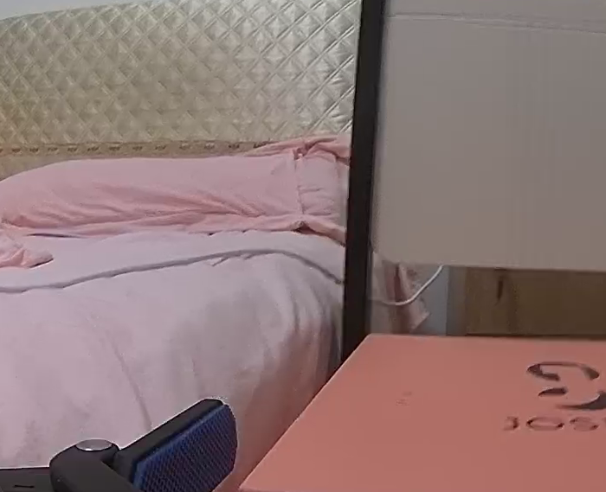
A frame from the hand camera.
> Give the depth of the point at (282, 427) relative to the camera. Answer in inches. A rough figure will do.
15
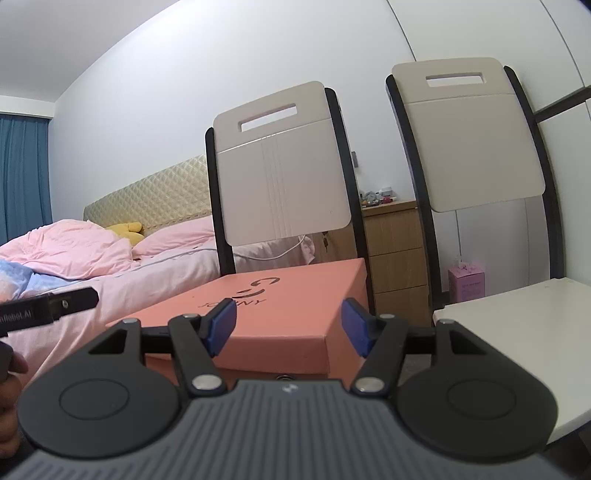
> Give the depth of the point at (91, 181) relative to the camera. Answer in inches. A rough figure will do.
74
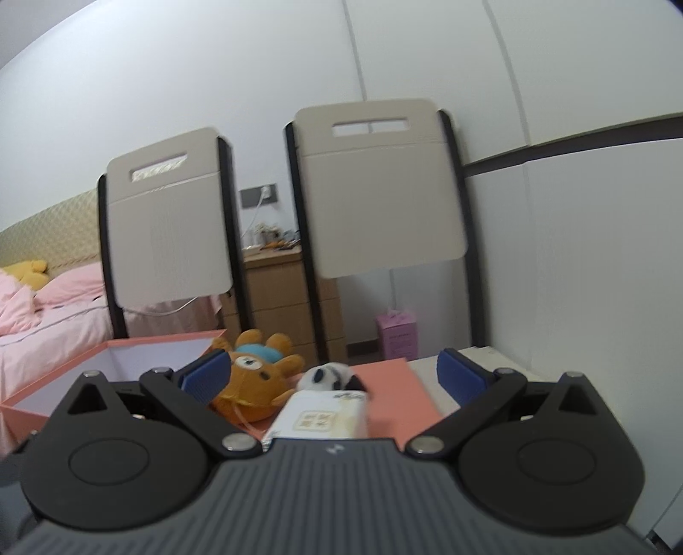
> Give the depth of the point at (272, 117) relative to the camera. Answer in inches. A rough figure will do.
52
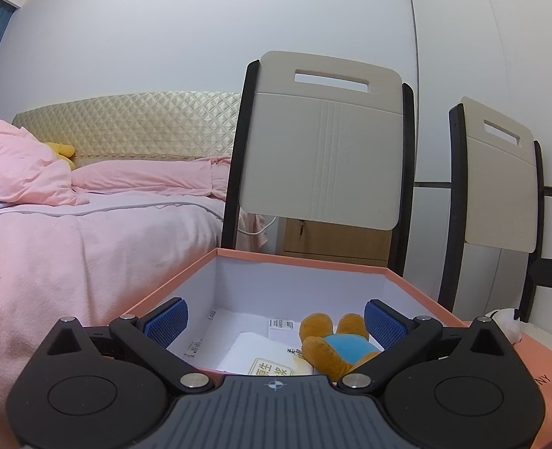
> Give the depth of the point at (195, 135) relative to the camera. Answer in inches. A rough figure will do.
47
